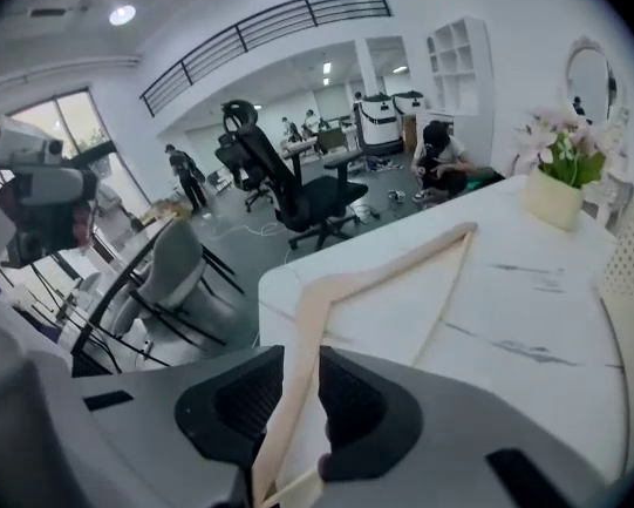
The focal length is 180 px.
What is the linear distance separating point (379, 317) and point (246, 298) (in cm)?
129.5

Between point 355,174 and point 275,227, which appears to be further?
point 355,174

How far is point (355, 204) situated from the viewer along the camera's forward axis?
6.191 ft

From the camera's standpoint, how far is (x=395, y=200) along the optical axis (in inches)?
67.28

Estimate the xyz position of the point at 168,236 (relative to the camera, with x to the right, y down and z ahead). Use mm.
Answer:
(-656, -84, 628)

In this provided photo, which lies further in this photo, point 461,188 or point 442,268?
point 461,188

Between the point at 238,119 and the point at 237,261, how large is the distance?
1319 mm

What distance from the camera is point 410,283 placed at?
203 millimetres

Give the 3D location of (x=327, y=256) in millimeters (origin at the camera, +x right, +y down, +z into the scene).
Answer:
(17, 4, 279)

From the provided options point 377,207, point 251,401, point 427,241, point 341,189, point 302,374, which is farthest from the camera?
point 377,207

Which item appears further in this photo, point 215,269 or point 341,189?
point 215,269

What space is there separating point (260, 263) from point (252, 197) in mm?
1609

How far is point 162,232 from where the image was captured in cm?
60.3

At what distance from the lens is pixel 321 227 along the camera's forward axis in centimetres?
139.1

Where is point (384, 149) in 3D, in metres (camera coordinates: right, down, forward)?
(1.245, -1.884, 2.860)

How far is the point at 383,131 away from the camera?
272.3 cm

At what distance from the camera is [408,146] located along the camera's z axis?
2.69 m

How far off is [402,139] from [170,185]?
5483 millimetres

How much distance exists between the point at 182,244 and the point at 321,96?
563.6 cm

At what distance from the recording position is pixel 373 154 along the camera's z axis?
298.9 cm

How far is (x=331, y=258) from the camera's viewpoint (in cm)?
27.3

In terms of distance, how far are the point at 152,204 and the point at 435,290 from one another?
16.850 ft

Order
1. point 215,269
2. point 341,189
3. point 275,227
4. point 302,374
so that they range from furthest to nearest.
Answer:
point 275,227
point 215,269
point 341,189
point 302,374
